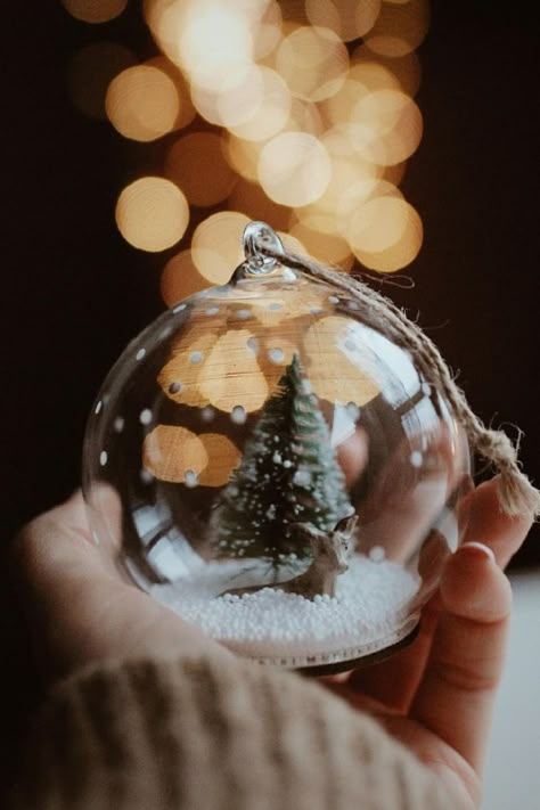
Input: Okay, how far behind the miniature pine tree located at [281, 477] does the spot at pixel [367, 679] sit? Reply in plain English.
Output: The spot at pixel [367, 679] sits deeper in the scene than the miniature pine tree located at [281, 477], by 5.8 centimeters.
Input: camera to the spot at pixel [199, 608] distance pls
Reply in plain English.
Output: The camera sees the spot at pixel [199, 608] at a depth of 26.5 centimeters.
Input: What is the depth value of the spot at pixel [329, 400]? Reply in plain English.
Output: The image puts the spot at pixel [329, 400] at a depth of 26.5 centimeters.
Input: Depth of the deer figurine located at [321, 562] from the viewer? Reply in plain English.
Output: The z-distance from the camera to the deer figurine located at [321, 562] is 26.4 centimeters.
